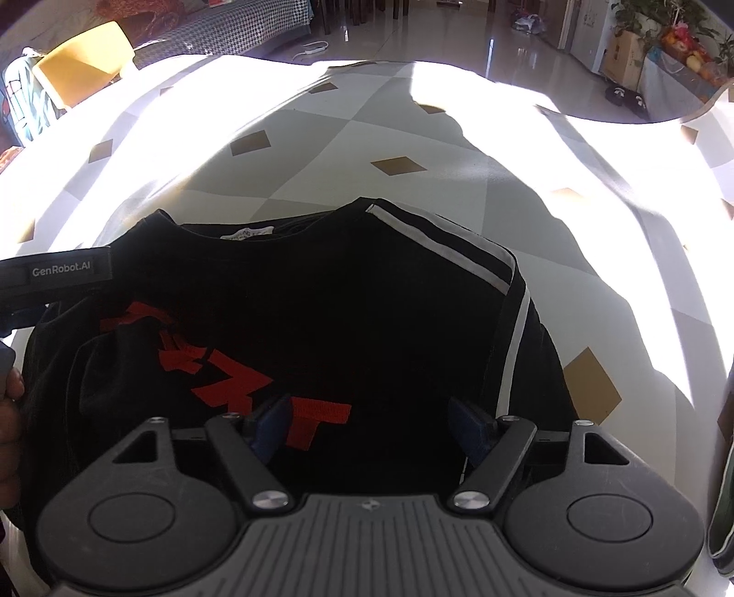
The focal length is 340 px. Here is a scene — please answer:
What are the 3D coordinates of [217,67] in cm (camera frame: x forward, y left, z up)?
(54.5, 33.3, 55.1)

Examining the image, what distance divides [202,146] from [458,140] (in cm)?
33.0

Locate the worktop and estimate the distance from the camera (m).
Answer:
(320,152), 0.327 m

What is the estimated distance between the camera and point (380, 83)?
17.40 inches

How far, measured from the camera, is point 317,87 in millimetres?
433

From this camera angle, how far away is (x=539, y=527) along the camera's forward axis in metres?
0.05

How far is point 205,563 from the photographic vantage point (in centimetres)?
3.9

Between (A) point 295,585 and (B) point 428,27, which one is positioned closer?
(A) point 295,585

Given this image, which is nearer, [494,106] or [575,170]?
[575,170]

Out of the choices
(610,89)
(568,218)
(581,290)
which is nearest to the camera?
(581,290)

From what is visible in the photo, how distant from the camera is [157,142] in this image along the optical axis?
1.361 feet

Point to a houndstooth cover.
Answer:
[229,32]

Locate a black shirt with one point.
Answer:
[320,312]

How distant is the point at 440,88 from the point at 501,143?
17.0 centimetres

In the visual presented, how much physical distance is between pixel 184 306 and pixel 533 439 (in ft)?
0.57

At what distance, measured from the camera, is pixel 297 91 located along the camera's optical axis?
1.448 feet

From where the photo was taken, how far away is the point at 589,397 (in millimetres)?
175

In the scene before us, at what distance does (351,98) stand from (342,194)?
0.801ft

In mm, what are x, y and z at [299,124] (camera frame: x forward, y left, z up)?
(358, 83, 233)

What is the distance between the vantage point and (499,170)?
0.31 metres

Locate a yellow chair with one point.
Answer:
(87, 50)
